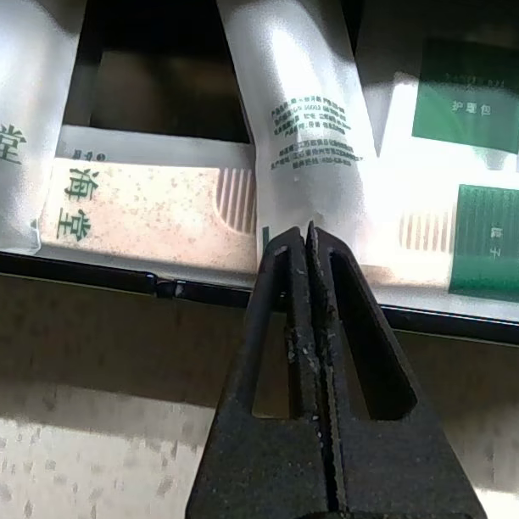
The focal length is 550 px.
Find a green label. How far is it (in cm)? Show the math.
Position in the image: (514, 224)
Edges: (506, 300), (517, 190)
Span in the image = √((517 − 506)² + (300 − 190)²) = 111 px
True span ≈ 2.8 cm
Depth = focal length × true span ÷ span in the image = 550 × 2.8 ÷ 111 = 13.9 cm
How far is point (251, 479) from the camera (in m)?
0.07
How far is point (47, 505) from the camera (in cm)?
15.8
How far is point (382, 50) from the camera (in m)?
0.15
